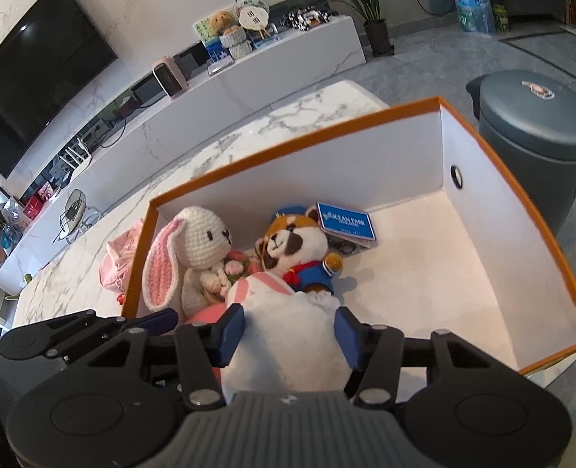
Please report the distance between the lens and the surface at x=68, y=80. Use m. 1.10 m
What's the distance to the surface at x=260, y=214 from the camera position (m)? 0.29 m
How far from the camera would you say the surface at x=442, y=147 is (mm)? 237 mm
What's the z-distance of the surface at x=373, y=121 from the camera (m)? 0.22 m
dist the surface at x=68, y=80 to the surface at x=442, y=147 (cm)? 180 cm
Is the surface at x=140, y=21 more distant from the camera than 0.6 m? yes
